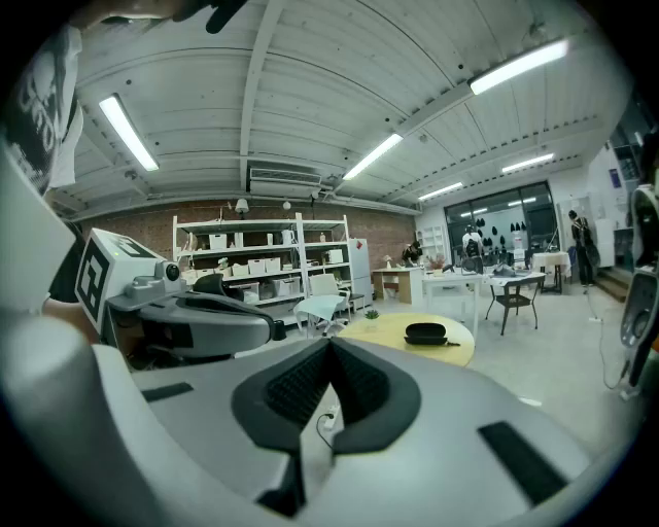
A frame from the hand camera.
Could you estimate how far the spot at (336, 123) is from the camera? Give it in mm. 1654
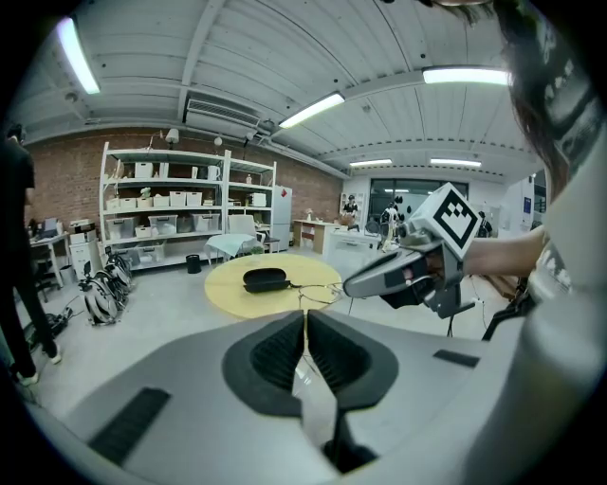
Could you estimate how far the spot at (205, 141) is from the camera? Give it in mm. 2142
